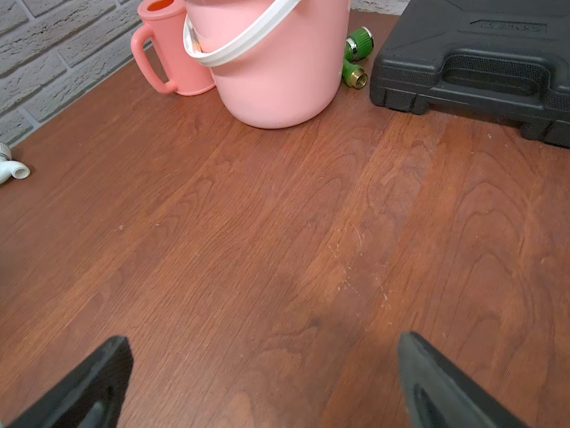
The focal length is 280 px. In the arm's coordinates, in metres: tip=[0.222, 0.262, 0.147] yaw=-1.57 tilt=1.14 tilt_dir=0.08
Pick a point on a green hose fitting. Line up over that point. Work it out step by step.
Green hose fitting: pixel (356, 56)
Where the gripper would land: (303, 394)
Error right in the picture: about 0.109 m
Error up in the picture: about 0.394 m
Picture right, in the arm's axes = (cos(yaw), sin(yaw)) = (cos(-1.57), sin(-1.57)) = (0.001, -1.000)
Picture up, in the arm's axes = (-sin(yaw), cos(yaw)) = (1.000, 0.001)
Move = error right * picture right + error up * picture up = 0.109 * (0.001, -1.000) + 0.394 * (1.000, 0.001) = (0.394, -0.109) m
Goal = tip + move = (0.222, 0.262) + (0.394, -0.109) = (0.616, 0.153) m
Distance to move = sqrt(0.394^2 + (-0.109)^2) = 0.409 m
Already lined up (within 0.02 m)? 0.409 >= 0.02, so no
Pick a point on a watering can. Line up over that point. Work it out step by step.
Watering can: pixel (173, 48)
Where the gripper would land: (303, 394)
Error right in the picture: about -0.158 m
Error up in the picture: about 0.395 m
Picture right, in the arm's axes = (cos(yaw), sin(yaw)) = (cos(-1.57), sin(-1.57)) = (0.001, -1.000)
Picture up, in the arm's axes = (-sin(yaw), cos(yaw)) = (1.000, 0.001)
Move = error right * picture right + error up * picture up = -0.158 * (0.001, -1.000) + 0.395 * (1.000, 0.001) = (0.395, 0.158) m
Goal = tip + move = (0.222, 0.262) + (0.395, 0.158) = (0.617, 0.420) m
Distance to move = sqrt(0.395^2 + 0.158^2) = 0.425 m
Already lined up (within 0.02 m)? 0.425 >= 0.02, so no
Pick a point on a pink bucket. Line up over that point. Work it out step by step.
Pink bucket: pixel (277, 77)
Where the gripper would land: (303, 394)
Error right in the picture: about -0.003 m
Error up in the picture: about 0.265 m
Picture right, in the arm's axes = (cos(yaw), sin(yaw)) = (cos(-1.57), sin(-1.57)) = (0.001, -1.000)
Picture up, in the arm's axes = (-sin(yaw), cos(yaw)) = (1.000, 0.001)
Move = error right * picture right + error up * picture up = -0.003 * (0.001, -1.000) + 0.265 * (1.000, 0.001) = (0.265, 0.003) m
Goal = tip + move = (0.222, 0.262) + (0.265, 0.003) = (0.487, 0.265) m
Distance to move = sqrt(0.265^2 + 0.003^2) = 0.265 m
Already lined up (within 0.02 m)? 0.265 >= 0.02, so no
